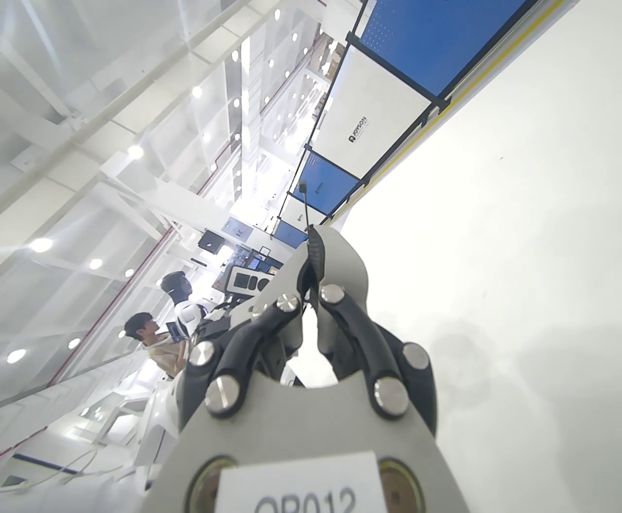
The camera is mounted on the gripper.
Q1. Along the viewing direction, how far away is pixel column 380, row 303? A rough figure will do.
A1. 34 cm.

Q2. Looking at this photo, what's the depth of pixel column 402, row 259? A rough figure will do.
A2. 34 cm.

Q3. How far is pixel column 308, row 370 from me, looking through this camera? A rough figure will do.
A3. 45 cm.

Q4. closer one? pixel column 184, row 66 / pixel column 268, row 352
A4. Pixel column 268, row 352.

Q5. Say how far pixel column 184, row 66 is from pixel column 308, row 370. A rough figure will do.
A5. 429 cm.

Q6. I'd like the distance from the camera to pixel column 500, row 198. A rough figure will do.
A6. 23 cm.

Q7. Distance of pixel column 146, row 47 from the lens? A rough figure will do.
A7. 291 cm.

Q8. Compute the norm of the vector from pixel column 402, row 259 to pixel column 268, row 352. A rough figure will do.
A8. 30 cm.

